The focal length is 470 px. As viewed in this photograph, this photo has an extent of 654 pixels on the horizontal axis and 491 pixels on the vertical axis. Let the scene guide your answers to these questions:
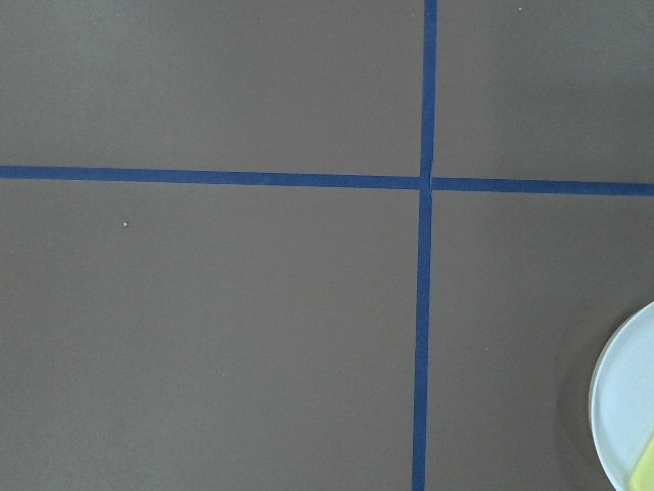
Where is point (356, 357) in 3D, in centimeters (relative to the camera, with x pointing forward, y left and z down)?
(36.7, -2.2, 8.5)

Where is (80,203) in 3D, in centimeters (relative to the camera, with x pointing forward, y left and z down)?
(37.4, 19.5, -3.5)

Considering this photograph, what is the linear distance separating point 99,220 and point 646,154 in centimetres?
42.7

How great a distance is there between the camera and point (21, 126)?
376 mm

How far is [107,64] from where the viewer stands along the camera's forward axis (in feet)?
1.229

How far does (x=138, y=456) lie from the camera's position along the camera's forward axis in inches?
14.58

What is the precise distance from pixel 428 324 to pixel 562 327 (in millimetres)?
102

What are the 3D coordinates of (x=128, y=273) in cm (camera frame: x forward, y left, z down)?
(37.2, 15.6, 2.0)

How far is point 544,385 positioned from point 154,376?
30.1 cm

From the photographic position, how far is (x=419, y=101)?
0.368 meters

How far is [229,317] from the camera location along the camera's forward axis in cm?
37.0

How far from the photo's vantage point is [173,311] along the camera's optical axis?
1.217 ft

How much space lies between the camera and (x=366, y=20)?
14.55 inches

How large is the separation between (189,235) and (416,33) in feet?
0.777

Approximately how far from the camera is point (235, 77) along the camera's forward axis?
37.2 cm

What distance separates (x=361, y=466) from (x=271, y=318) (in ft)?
0.438

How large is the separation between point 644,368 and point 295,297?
267 millimetres

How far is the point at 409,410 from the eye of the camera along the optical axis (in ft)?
1.197
